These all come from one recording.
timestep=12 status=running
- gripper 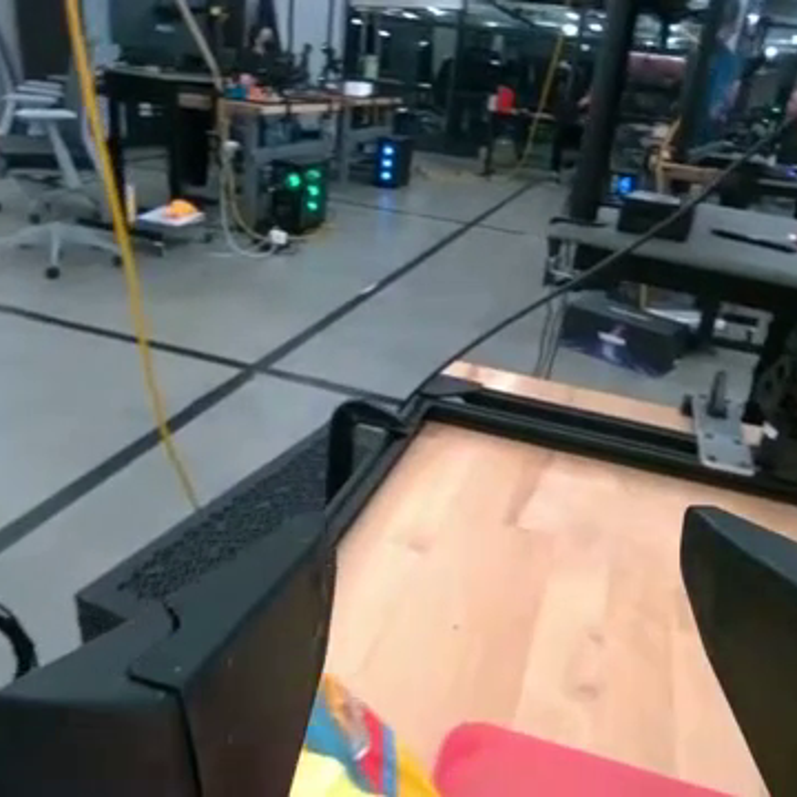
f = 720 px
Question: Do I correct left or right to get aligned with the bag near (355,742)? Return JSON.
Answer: {"answer": "left"}

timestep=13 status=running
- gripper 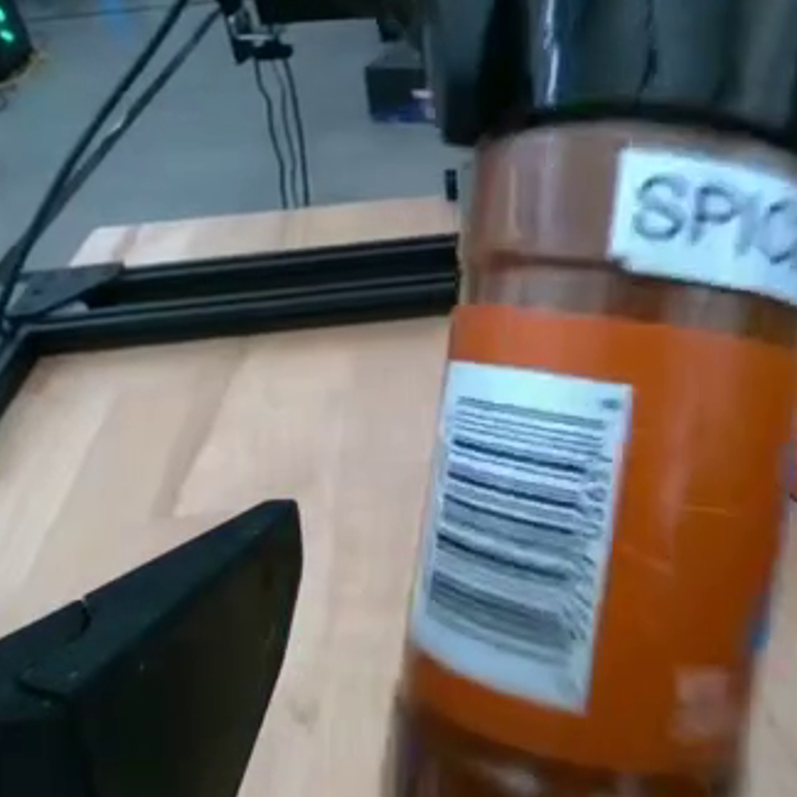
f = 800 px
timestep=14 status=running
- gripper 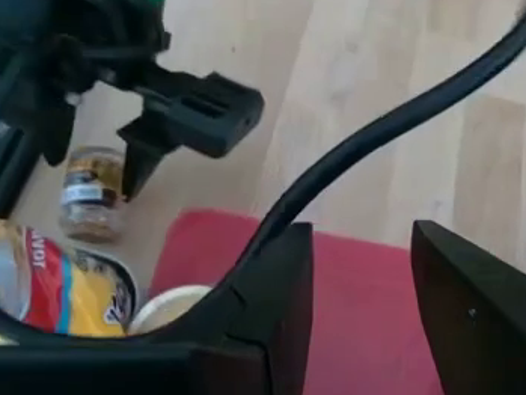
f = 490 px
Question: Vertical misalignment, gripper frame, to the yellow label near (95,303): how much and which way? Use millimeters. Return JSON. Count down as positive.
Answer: {"down_mm": 70}

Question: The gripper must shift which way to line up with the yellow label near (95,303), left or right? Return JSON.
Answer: {"answer": "left"}

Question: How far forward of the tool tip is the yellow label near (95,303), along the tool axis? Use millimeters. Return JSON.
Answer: {"answer_mm": 67}

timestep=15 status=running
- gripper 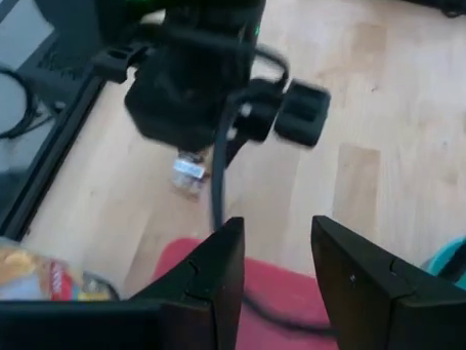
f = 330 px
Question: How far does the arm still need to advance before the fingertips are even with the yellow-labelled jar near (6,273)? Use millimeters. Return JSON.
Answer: {"answer_mm": 46}

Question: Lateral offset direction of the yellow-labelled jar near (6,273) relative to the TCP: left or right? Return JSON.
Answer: {"answer": "left"}

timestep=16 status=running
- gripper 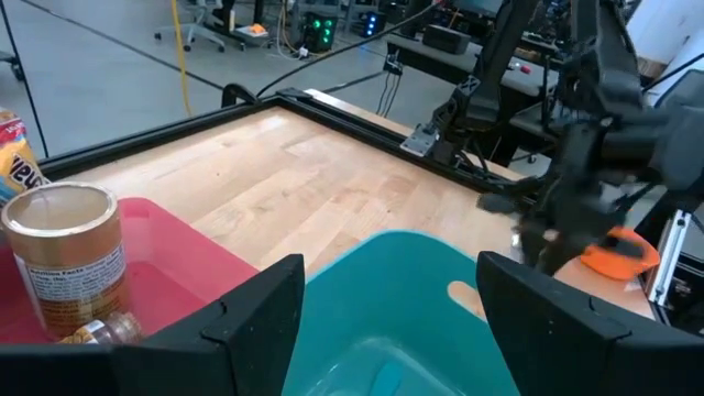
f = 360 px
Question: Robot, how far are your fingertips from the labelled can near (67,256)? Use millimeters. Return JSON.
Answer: {"answer_mm": 220}

